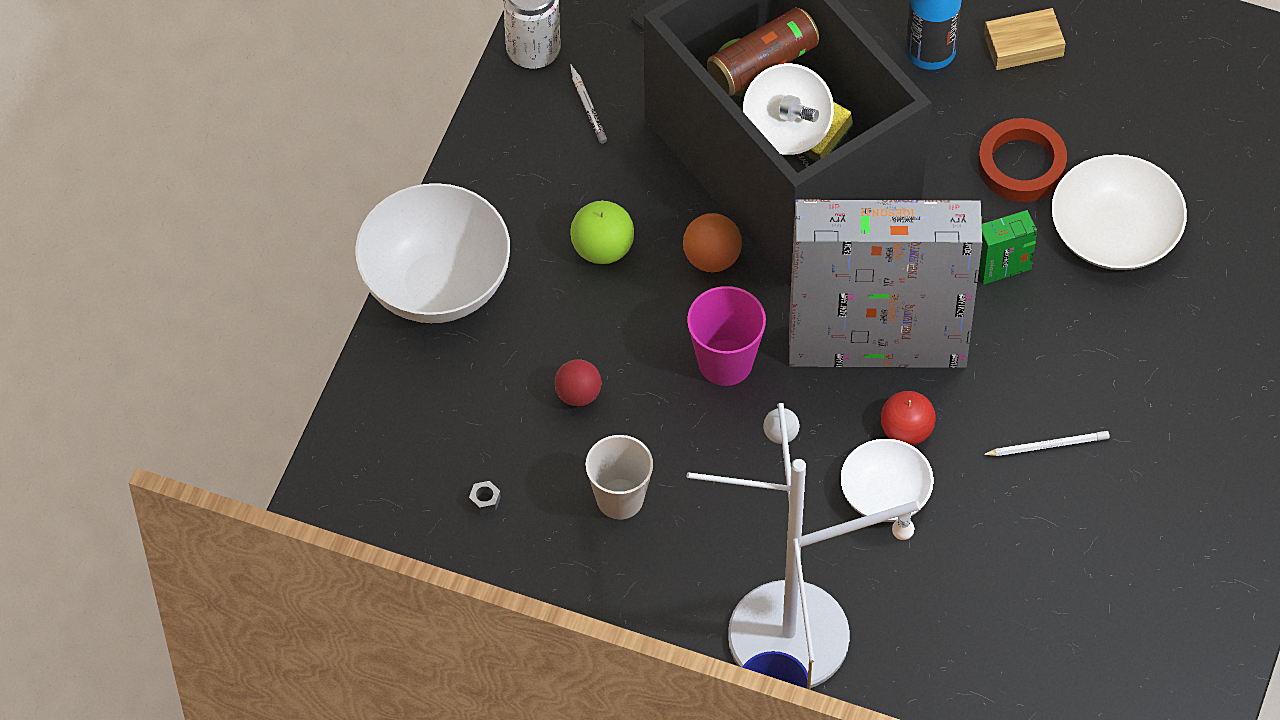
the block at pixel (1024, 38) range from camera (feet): 16.5
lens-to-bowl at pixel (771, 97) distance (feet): 15.8
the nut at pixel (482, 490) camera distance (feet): 15.5
